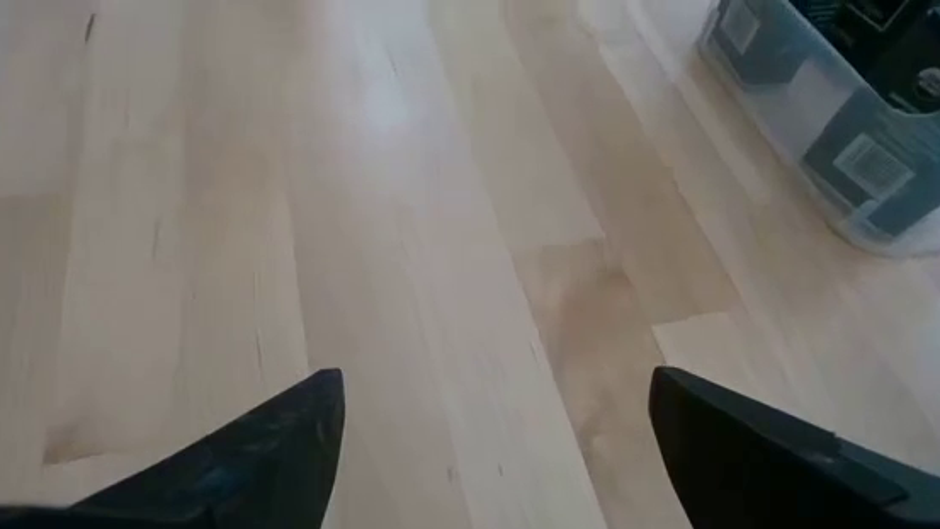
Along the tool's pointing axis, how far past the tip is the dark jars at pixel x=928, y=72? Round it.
Around 15 cm forward.

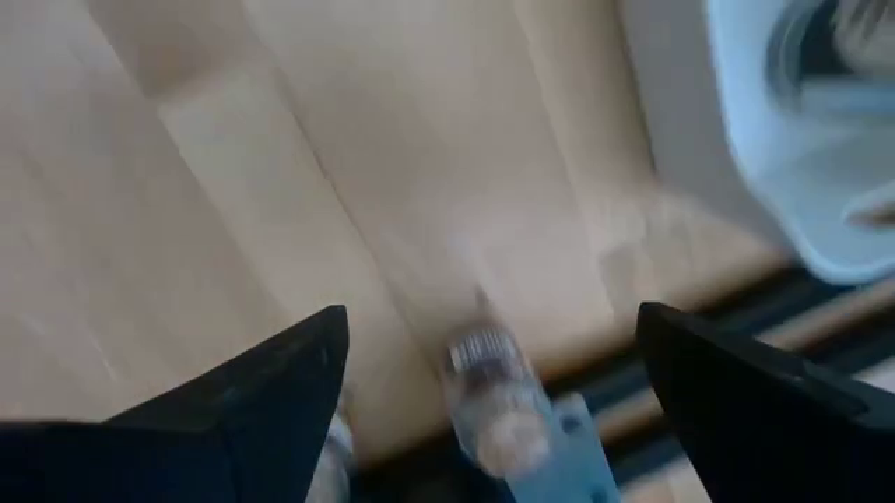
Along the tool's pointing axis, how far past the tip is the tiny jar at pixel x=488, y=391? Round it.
Around 5 cm forward.

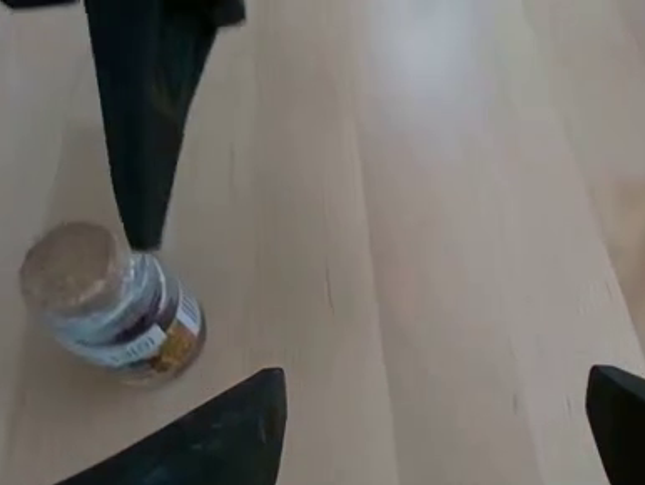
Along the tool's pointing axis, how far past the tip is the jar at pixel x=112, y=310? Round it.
Around 5 cm forward.

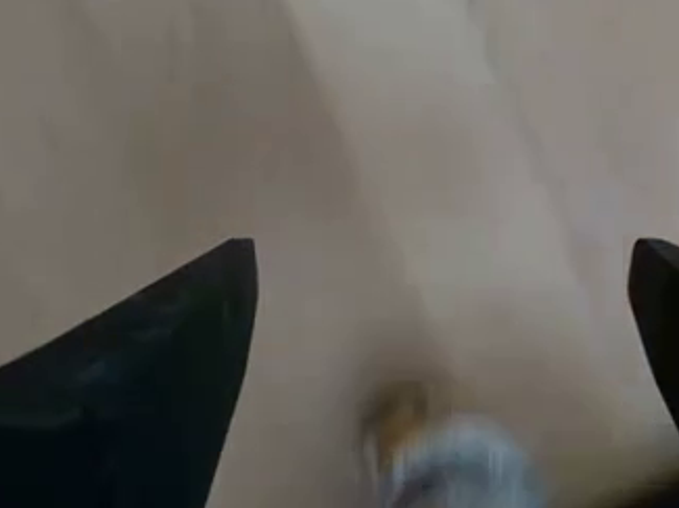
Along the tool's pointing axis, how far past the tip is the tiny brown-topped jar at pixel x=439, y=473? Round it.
Around 5 cm forward.

